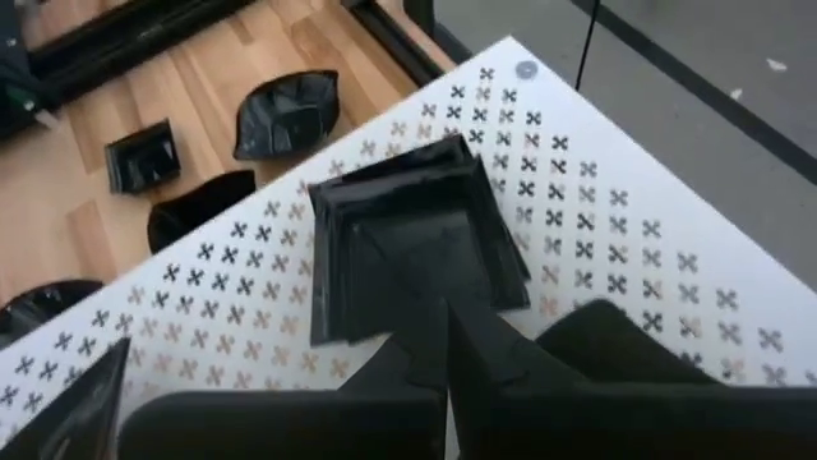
Can you tell whether the square black mini plate seen at (143, 157) is broader than 5.4 inches? Write 1 for yes and 0 for no.
0
